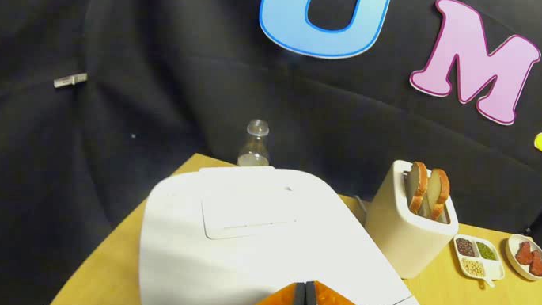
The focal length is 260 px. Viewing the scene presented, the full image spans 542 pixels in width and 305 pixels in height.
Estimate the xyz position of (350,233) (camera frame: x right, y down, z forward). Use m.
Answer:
(0.078, 0.092, 0.233)

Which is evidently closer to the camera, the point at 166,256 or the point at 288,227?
the point at 166,256

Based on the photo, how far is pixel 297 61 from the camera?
536mm

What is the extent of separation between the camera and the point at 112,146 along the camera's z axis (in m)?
0.692

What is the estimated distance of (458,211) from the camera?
616 mm

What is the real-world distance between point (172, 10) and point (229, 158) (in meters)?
0.473

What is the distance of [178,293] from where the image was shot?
15.6 cm

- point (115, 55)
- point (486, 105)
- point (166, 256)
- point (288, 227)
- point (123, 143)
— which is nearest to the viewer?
point (166, 256)

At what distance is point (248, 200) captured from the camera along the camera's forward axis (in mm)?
268

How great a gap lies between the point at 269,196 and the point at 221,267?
4.50 inches

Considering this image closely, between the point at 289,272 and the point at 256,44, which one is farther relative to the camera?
the point at 256,44

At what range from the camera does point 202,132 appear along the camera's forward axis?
2.141 feet

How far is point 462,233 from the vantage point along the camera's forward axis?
0.498 meters

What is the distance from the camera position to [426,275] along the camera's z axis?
385 millimetres

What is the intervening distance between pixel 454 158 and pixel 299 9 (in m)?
0.584

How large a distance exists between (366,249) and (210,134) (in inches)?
20.69

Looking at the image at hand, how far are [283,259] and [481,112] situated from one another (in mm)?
640

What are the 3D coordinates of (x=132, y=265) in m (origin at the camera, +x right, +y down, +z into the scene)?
(-0.238, 0.204, 0.335)

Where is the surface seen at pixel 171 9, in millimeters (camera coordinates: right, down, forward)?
(-261, -408, 503)

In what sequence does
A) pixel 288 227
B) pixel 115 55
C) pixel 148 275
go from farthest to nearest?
1. pixel 115 55
2. pixel 288 227
3. pixel 148 275

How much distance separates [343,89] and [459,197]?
51.4cm

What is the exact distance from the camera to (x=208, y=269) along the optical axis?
0.182 meters
